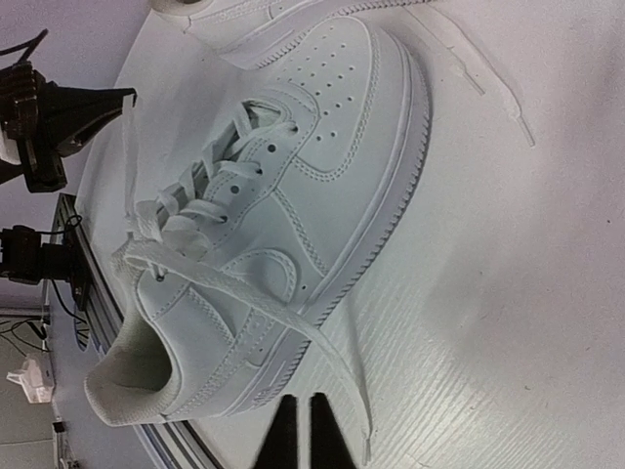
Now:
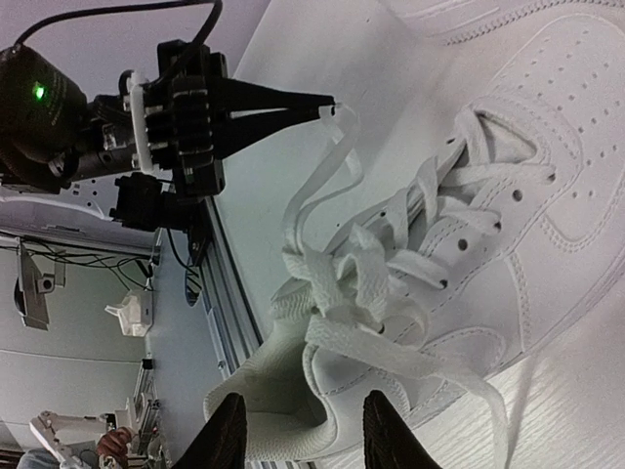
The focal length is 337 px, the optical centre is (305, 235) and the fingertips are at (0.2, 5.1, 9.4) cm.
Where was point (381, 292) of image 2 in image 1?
[177, 229]
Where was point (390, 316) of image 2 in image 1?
[187, 246]
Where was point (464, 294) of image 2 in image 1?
[243, 225]
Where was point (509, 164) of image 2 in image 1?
[261, 128]
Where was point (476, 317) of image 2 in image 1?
[257, 241]
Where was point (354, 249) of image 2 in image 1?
[159, 207]
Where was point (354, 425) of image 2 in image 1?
[190, 356]
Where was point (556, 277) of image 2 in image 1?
[321, 202]
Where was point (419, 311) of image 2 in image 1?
[209, 240]
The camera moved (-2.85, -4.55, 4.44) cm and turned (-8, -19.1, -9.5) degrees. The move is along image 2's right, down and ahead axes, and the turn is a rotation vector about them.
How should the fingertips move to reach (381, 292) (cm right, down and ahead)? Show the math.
In image 1: (177, 229)
Lens distortion: small
Corrected for the turn = (177, 229) rotated by (8, 19.1, 9.5) degrees = (300, 172)
Shift in y = 172 − 292 = -120 px
Pixels from centre = 172 − 235 = -63 px
Depth = (focal length × move down − pixels from centre × move ahead) / shift = (337 × (-4.55) − (-63) × 4.44) / (-120) = (-1533.35 − (-279.72)) / (-120) = -1253.63 / (-120) = 10.4 cm
Right of the camera = (x − centre x) × depth / focal length = (381 − 305) × 10.4 / 337 = 2.3 cm
Down from the camera = (y − centre y) × depth / focal length = (292 − 235) × 10.4 / 337 = 1.8 cm
From the fingertips = (right, down, depth) − fingertips = (2.3, 1.8, 10.4) − (0.2, 5.1, 9.4) = (2.1, -3.3, 1.0) cm
Would the fingertips close on that exact spot? no
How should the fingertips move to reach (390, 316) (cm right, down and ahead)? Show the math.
In image 1: (187, 246)
Lens distortion: small
Corrected for the turn = (187, 246) rotated by (8, 19.1, 9.5) degrees = (307, 190)
Shift in y = 190 − 316 = -126 px
Pixels from centre = 190 − 235 = -45 px
Depth = (focal length × move down − pixels from centre × move ahead) / shift = (337 × (-4.55) − (-45) × 4.44) / (-126) = (-1533.35 − (-199.8)) / (-126) = -1333.55 / (-126) = 10.6 cm
Right of the camera ≈ 2.8 cm
Down from the camera ≈ 2.7 cm
From the fingertips = (right, down, depth) − fingertips = (2.8, 2.7, 10.6) − (0.2, 5.1, 9.4) = (2.6, -2.4, 1.2) cm
Would the fingertips close on that exact spot? no
